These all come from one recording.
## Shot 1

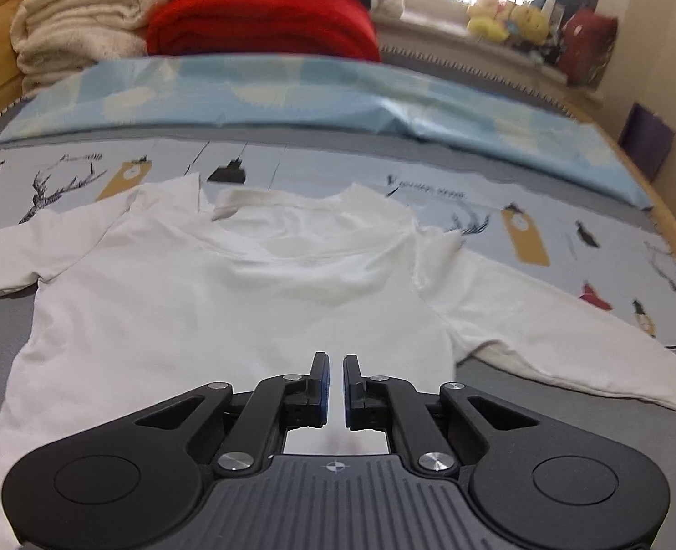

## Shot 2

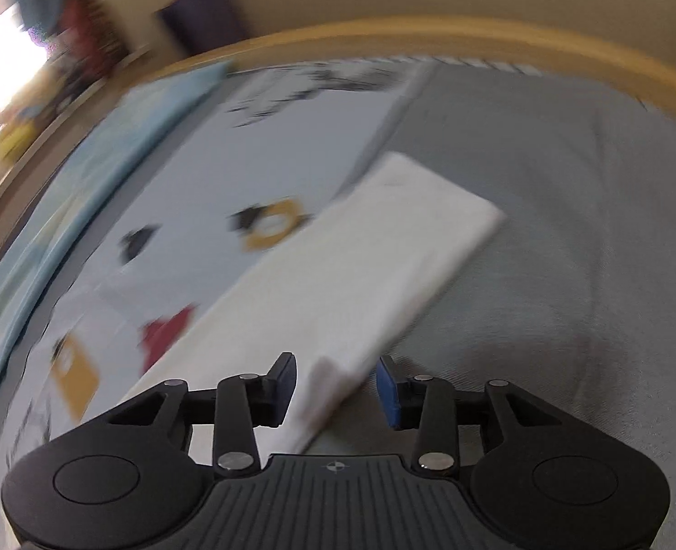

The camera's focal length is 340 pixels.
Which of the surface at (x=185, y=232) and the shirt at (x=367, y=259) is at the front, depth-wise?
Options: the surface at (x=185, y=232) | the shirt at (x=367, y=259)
the shirt at (x=367, y=259)
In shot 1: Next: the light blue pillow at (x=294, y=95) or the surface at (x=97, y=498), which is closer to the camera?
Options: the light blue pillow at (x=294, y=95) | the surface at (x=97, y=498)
the surface at (x=97, y=498)
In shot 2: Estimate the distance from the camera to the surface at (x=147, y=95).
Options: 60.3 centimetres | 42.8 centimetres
60.3 centimetres
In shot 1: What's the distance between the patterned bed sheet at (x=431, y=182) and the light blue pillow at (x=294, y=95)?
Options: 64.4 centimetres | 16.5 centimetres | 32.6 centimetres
32.6 centimetres
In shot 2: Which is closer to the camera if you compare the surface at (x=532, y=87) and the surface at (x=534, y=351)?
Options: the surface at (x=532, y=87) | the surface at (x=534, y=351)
the surface at (x=534, y=351)
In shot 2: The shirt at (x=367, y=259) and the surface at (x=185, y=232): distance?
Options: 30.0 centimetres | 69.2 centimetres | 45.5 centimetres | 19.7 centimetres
19.7 centimetres
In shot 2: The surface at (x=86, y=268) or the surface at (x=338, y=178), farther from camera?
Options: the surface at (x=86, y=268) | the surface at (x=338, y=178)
the surface at (x=86, y=268)
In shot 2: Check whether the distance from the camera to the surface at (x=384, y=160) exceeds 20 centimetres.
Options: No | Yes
Yes
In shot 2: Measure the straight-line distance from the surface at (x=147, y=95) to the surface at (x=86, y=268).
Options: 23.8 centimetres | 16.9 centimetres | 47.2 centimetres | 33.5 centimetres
47.2 centimetres
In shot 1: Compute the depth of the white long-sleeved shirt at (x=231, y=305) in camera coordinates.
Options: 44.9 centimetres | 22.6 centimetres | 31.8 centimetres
31.8 centimetres
